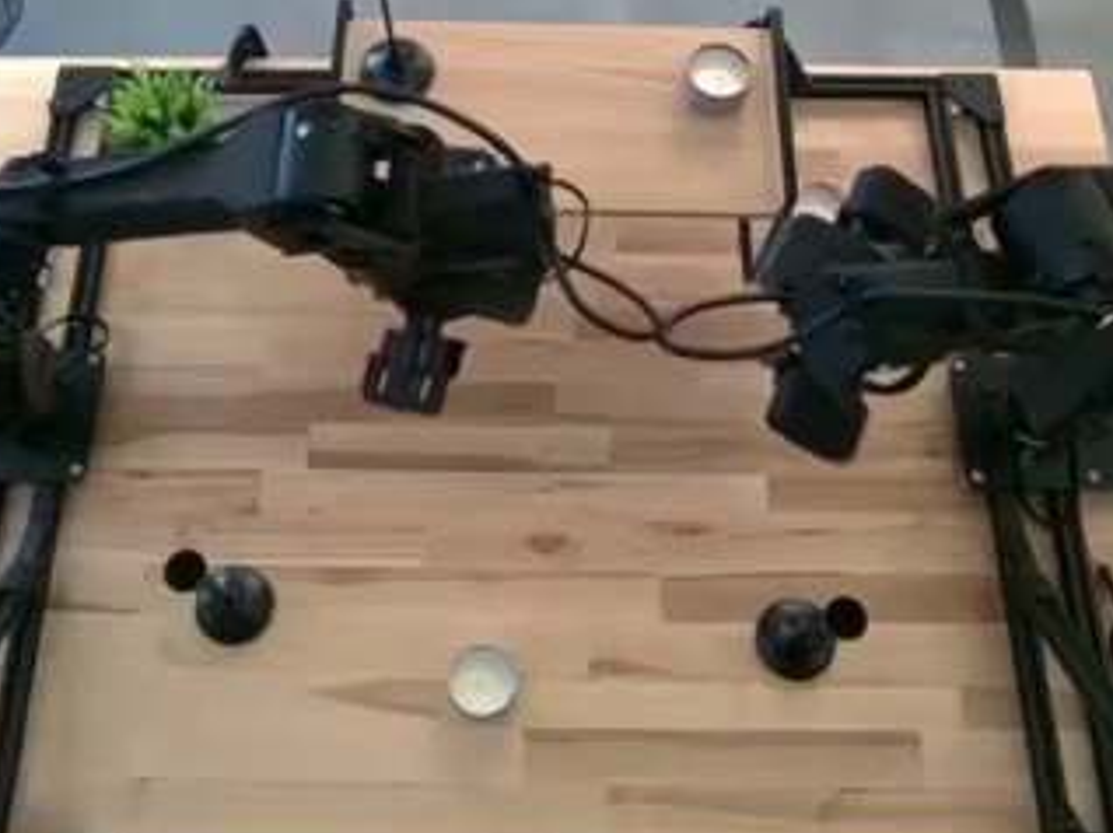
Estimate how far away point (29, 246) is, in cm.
63.5
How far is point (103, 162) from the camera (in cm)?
62.1
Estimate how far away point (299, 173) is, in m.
0.57
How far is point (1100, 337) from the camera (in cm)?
84.6
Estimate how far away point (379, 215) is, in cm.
63.5
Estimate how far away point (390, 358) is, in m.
0.72
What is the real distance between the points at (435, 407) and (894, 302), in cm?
29.8
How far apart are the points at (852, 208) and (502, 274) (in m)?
0.23
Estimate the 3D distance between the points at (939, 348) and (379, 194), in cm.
31.5
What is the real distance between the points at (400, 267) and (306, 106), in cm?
11.6
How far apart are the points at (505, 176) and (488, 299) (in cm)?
11.7
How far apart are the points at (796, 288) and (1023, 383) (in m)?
0.38
